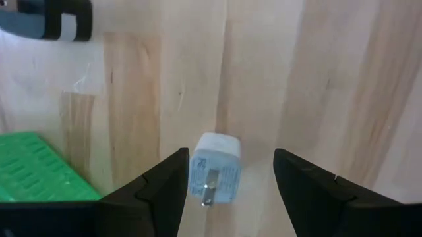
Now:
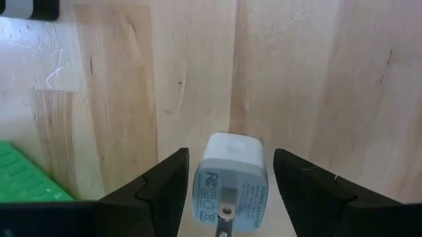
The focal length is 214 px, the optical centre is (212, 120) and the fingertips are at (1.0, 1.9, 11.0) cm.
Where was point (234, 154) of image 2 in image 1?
[218, 147]
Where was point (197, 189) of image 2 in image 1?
[191, 171]
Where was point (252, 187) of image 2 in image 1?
[229, 169]
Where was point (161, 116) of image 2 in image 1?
[163, 117]
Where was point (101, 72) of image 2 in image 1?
[119, 81]
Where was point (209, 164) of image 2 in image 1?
[200, 154]
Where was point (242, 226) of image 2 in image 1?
[222, 198]
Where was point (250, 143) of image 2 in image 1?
[231, 141]
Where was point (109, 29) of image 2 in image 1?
[129, 51]
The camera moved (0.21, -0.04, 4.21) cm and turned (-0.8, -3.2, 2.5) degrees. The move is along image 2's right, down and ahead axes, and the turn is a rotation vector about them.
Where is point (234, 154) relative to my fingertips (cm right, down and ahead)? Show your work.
Match in image 1: (218, 147)
Lens distortion: small, but the point shifts too little to triangulate reliably
Depth by eye ≈ 10.1 cm
Right of the camera = (x − centre x) × depth / focal length = (234 − 212) × 10.1 / 214 = 1.0 cm
Down from the camera = (y − centre y) × depth / focal length = (154 − 120) × 10.1 / 214 = 1.6 cm
Offset = (right, down, depth) − fingertips = (1.0, 1.6, 10.1) − (1.0, 1.9, 11.0) = (0.0, -0.3, -0.9) cm
Between the fingers? yes
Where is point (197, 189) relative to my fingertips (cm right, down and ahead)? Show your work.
Match in image 1: (191, 171)
Lens distortion: small
Corrected for the turn = (191, 171) rotated by (0.8, 3.2, -2.5) degrees = (205, 168)
Parallax in y = 168 − 189 = -21 px
Pixels from centre = 168 − 120 = 48 px
Depth = (focal length × move down − pixels from centre × move ahead) / parallax = (214 × (-0.04) − 48 × 4.21) / (-21) = (-8.56 − 202.08) / (-21) = -210.64 / (-21) = 10.0 cm
Right of the camera = (x − centre x) × depth / focal length = (197 − 212) × 10.0 / 214 = -0.7 cm
Down from the camera = (y − centre y) × depth / focal length = (189 − 120) × 10.0 / 214 = 3.2 cm
Offset = (right, down, depth) − fingertips = (-0.7, 3.2, 10.0) − (1.0, 1.9, 11.0) = (-1.7, 1.3, -1.0) cm
Between the fingers? yes
